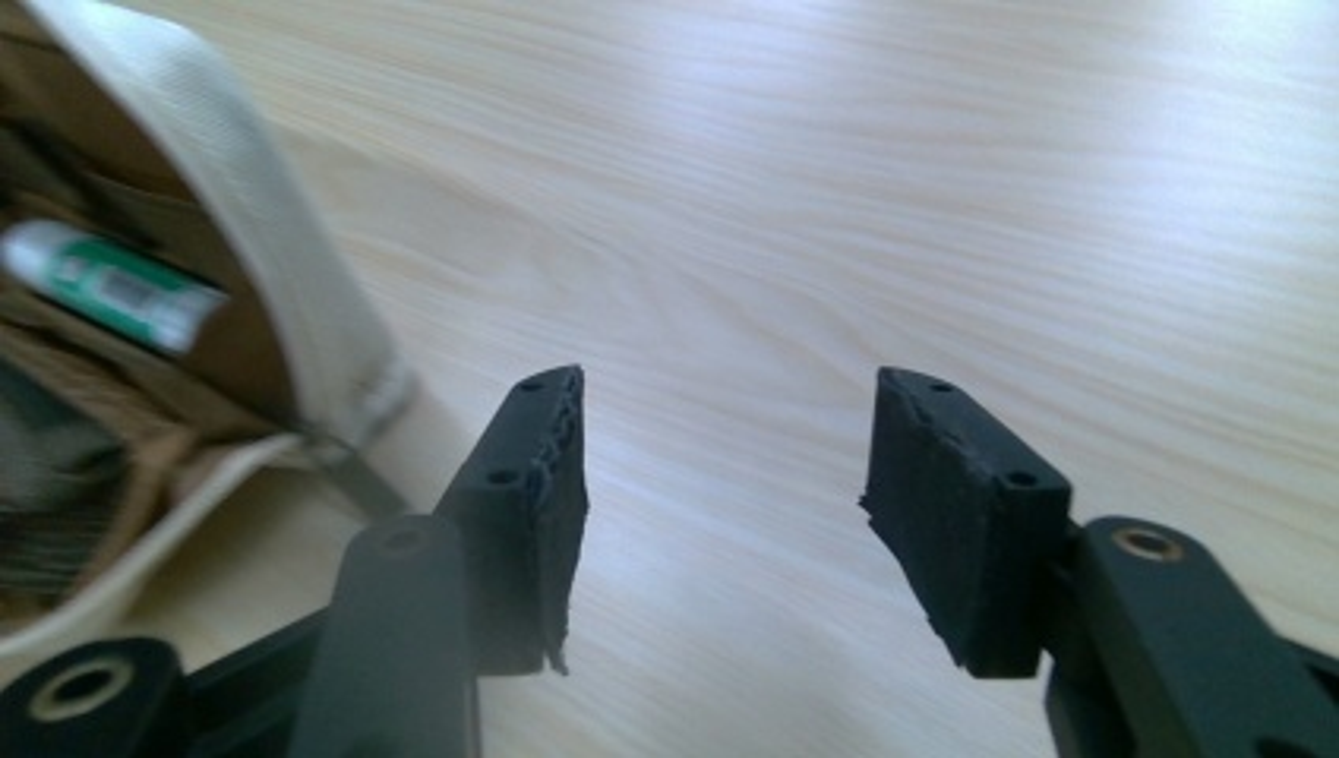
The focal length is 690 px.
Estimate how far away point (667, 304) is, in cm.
21.8
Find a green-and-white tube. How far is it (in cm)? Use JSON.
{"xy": [124, 292], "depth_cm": 18.8}
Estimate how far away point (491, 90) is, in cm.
29.8
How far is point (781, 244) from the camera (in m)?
0.226
